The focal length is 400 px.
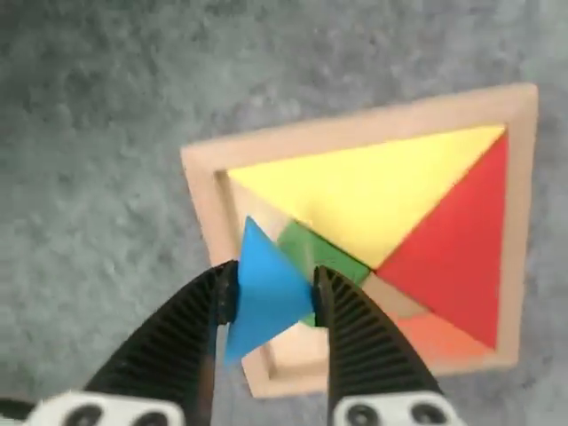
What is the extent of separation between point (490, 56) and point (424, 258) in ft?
0.248

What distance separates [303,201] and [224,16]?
0.221 ft

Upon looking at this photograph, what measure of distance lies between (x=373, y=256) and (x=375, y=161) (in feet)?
0.126

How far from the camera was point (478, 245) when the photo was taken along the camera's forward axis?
155 mm

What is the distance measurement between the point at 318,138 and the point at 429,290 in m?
0.078

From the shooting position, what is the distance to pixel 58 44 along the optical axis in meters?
0.133

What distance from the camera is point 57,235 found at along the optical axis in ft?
0.531

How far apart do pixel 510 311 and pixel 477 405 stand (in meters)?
0.066

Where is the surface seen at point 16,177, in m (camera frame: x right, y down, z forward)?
(-0.105, -0.013, 0.152)

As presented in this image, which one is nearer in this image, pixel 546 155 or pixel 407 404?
pixel 407 404

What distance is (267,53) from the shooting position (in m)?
0.136

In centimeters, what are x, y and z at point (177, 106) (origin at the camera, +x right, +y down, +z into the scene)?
(-4.1, -3.8, 14.2)

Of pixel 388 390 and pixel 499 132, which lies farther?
pixel 499 132

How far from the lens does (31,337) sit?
183 mm

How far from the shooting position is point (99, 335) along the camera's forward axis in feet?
0.600

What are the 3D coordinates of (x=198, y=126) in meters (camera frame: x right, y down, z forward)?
(-0.034, -0.032, 0.145)

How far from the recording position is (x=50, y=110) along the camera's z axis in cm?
14.2

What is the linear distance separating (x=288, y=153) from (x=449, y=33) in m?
0.067

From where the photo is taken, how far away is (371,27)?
0.133 metres

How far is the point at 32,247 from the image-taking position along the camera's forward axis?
0.164 m

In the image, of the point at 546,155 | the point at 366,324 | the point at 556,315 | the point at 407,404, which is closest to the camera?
the point at 407,404

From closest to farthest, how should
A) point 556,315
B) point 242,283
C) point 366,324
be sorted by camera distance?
point 366,324
point 242,283
point 556,315

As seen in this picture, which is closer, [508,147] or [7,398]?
[508,147]
